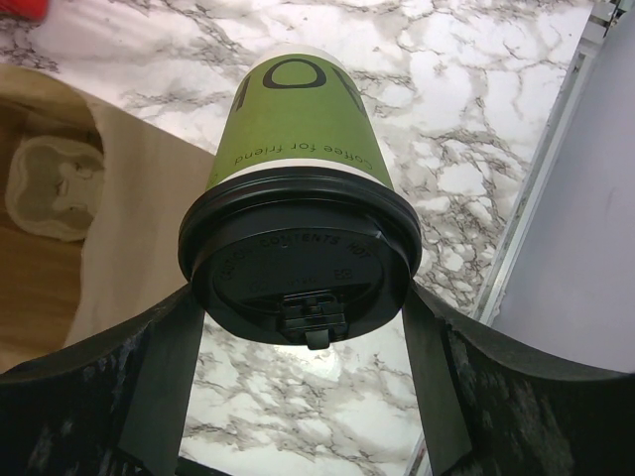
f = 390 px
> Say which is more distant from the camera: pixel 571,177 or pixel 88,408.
Probably pixel 571,177.
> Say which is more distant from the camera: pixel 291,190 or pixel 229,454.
Probably pixel 229,454.
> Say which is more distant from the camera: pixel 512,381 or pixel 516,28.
Probably pixel 516,28.
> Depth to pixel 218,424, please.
Close to 467 millimetres.
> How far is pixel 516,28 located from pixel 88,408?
approx 553 millimetres
